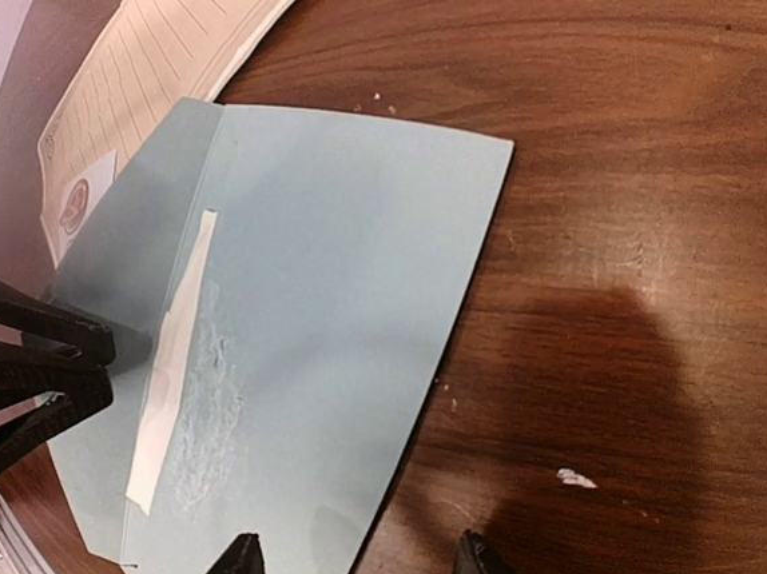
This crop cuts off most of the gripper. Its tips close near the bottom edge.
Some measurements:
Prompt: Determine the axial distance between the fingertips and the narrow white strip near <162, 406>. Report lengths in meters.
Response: 0.073

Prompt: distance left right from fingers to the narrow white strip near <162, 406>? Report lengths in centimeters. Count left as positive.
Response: +7.5

